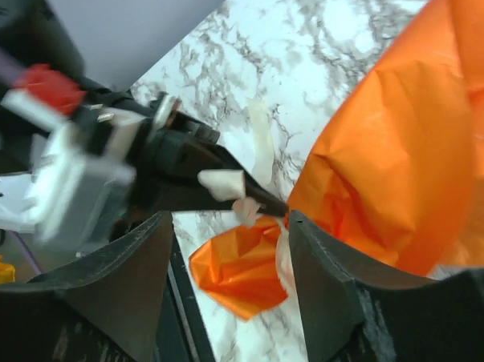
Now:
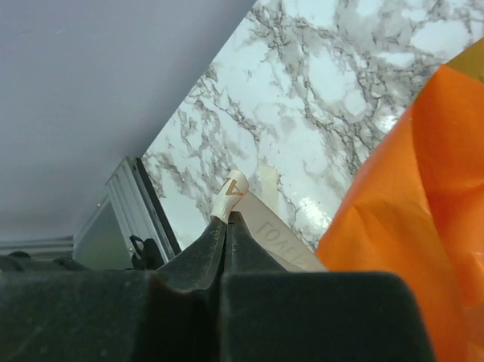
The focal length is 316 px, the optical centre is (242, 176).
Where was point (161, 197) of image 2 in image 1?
hidden
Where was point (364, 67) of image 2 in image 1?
[378, 11]
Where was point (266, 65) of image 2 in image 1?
[282, 5]
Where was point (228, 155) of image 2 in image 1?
[226, 85]
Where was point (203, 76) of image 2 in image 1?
[214, 12]
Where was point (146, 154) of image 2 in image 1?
[137, 83]
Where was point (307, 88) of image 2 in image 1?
[319, 27]
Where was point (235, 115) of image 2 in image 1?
[241, 49]
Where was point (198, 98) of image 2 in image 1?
[205, 32]
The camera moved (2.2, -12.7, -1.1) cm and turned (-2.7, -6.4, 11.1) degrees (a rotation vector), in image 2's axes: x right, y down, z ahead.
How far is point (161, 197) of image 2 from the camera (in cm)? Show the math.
Same point in image 1: hidden, so can't triangulate
Depth ≈ 57.5 cm
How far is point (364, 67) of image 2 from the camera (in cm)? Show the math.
Same point in image 1: (378, 11)
Lens distortion: small
Without the rotation = (378, 11) rotated by (2.7, 6.4, -11.1) degrees = (387, -47)
Shift in y = -47 - 67 = -114 px
Pixels from centre = -47 - 176 = -223 px
Depth = (focal length · move down - pixels from centre · move ahead) / shift = (316 · (-12.7) - (-223) · (-1.1)) / (-114) = (-4013.2 - 245.3) / (-114) = -4258.5 / (-114) = 37.4 cm
